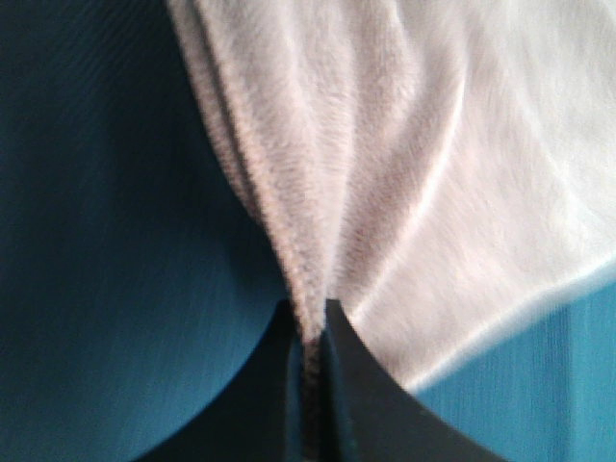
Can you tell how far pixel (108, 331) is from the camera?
From where the picture was taken, pixel (108, 331) is about 13.2 centimetres away.
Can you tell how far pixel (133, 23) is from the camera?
From where the picture was taken, pixel (133, 23) is about 12.3 centimetres away.
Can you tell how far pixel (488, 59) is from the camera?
From where the picture was taken, pixel (488, 59) is about 17.5 centimetres away.
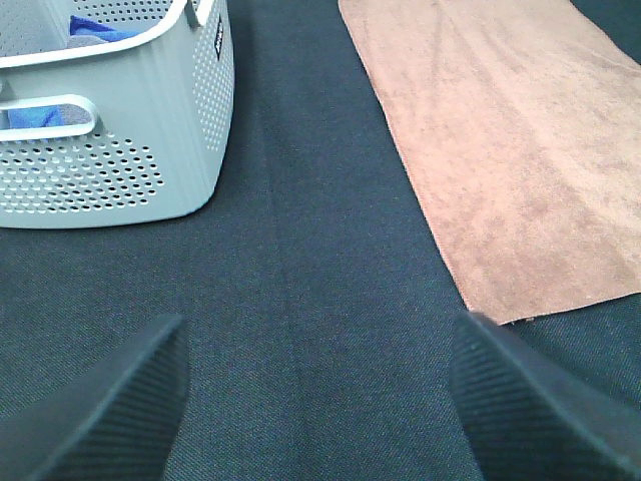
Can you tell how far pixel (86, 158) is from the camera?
From where the picture was taken, pixel (86, 158) is about 39.7 centimetres away.
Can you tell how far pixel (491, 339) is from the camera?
From where the picture was taken, pixel (491, 339) is about 10.1 centimetres away.
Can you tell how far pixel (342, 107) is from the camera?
From where the picture was taken, pixel (342, 107) is about 57.3 centimetres away.
